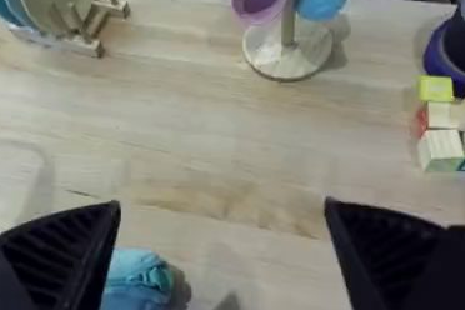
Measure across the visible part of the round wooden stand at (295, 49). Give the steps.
Actual span ≈ 9.8 cm
Opposite edges: (246, 59), (332, 42)
Span in pixels = √((332 − 246)² + (59 − 42)²) = 88 px
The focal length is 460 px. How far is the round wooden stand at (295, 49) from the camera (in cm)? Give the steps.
Depth = focal length × actual span ÷ span in pixels = 460 × 9.8 ÷ 88 = 51.2 cm
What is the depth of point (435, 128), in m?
0.430
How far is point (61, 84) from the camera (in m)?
0.536
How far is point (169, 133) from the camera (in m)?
0.490
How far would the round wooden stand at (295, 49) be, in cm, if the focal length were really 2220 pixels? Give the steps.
Depth = focal length × actual span ÷ span in pixels = 2220 × 9.8 ÷ 88 = 247.2 cm
